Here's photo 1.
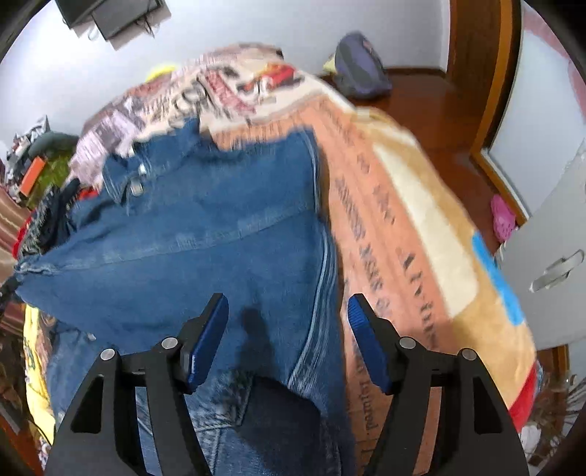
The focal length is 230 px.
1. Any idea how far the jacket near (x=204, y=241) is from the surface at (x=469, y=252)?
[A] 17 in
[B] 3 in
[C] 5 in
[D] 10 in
D
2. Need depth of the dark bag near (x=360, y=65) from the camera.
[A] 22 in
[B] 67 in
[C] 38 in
C
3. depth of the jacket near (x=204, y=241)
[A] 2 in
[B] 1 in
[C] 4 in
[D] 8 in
D
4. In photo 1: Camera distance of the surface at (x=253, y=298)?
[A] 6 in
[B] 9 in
A
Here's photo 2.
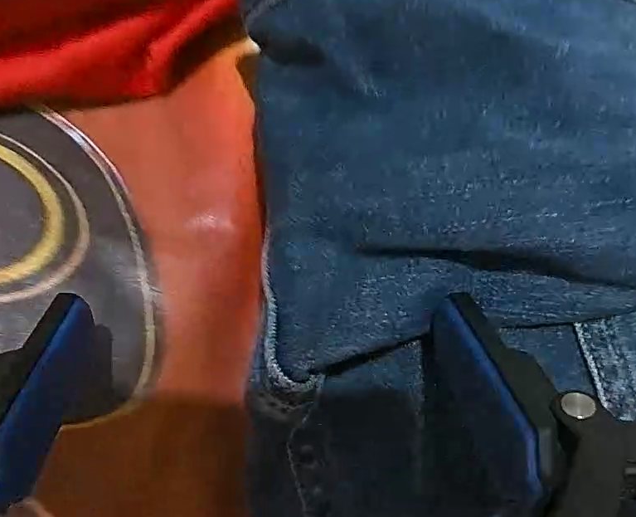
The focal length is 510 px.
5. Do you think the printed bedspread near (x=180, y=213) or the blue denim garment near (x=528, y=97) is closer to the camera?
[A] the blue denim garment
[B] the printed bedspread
A
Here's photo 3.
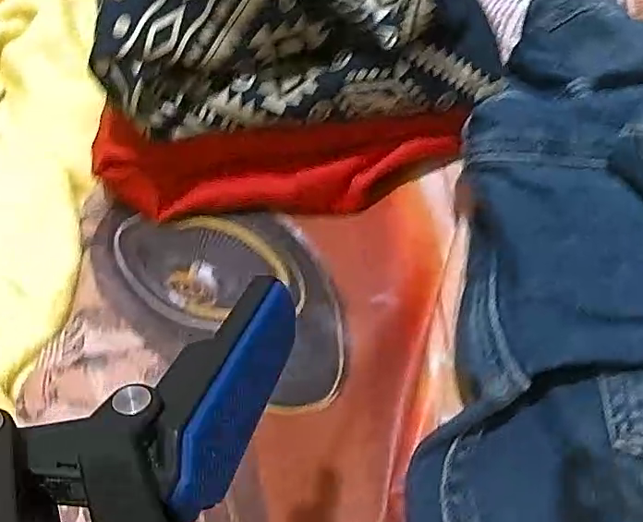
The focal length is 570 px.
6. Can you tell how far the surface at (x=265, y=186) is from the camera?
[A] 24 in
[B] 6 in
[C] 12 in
C
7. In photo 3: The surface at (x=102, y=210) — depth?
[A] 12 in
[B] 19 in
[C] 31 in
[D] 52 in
A
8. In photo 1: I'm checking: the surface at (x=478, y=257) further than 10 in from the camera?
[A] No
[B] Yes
A
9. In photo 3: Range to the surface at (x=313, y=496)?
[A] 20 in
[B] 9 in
B
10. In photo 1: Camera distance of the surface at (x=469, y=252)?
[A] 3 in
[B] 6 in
B
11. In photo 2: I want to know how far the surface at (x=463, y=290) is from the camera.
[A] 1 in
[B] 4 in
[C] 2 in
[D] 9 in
B
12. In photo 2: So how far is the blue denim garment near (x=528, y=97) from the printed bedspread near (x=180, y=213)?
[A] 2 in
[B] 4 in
B
